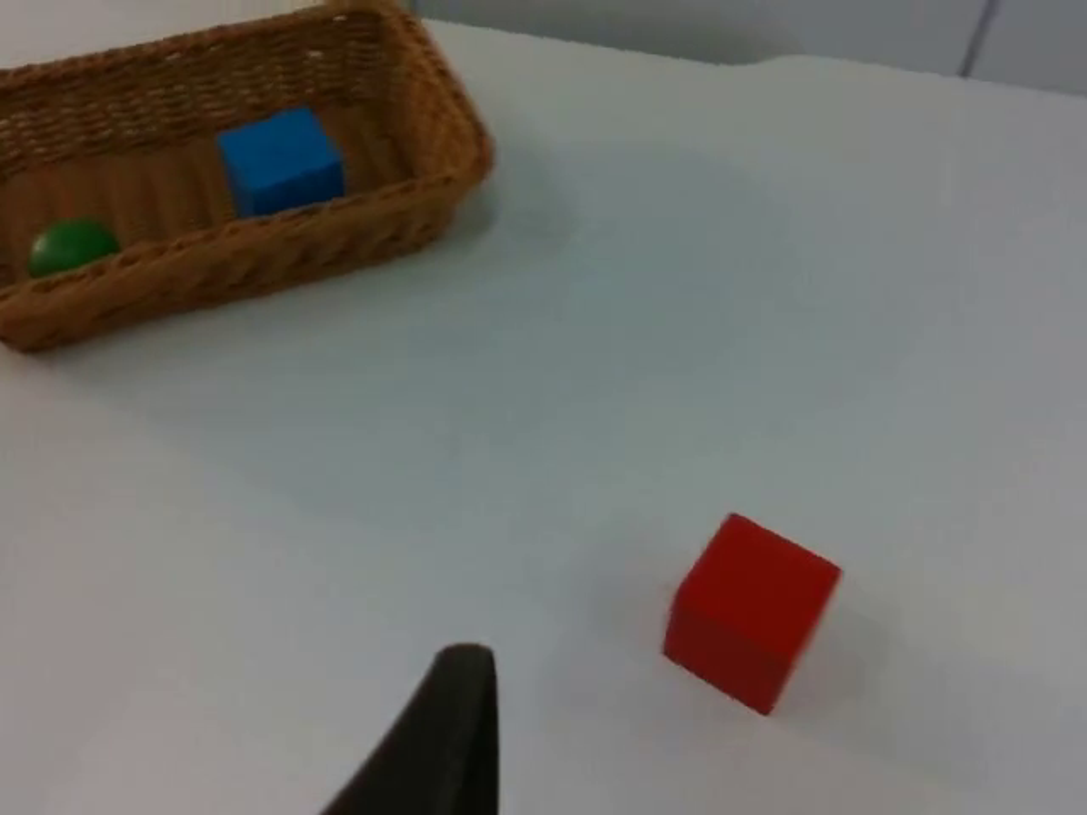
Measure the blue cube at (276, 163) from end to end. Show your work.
Physical span ≈ 5.6 cm
Edges: (228, 176), (335, 148)
Span in pixels = √((335 − 228)² + (176 − 148)²) = 111 px
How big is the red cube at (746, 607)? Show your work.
Physical span ≈ 6.5 cm
Edges: (708, 681), (784, 538)
Span in pixels = √((784 − 708)² + (681 − 538)²) = 162 px
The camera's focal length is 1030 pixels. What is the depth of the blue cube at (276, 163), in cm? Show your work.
Distance = focal length × physical span ÷ span in pixels = 1030 × 5.6 ÷ 111 = 52.0 cm
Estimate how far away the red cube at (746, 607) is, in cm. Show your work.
Distance = focal length × physical span ÷ span in pixels = 1030 × 6.5 ÷ 162 = 41.3 cm
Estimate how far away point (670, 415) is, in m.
0.512
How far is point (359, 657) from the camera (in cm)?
42.6
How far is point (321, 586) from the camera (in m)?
0.447
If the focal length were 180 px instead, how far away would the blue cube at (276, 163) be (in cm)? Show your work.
Distance = focal length × physical span ÷ span in pixels = 180 × 5.6 ÷ 111 = 9.1 cm
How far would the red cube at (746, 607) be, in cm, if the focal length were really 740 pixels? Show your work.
Distance = focal length × physical span ÷ span in pixels = 740 × 6.5 ÷ 162 = 29.7 cm
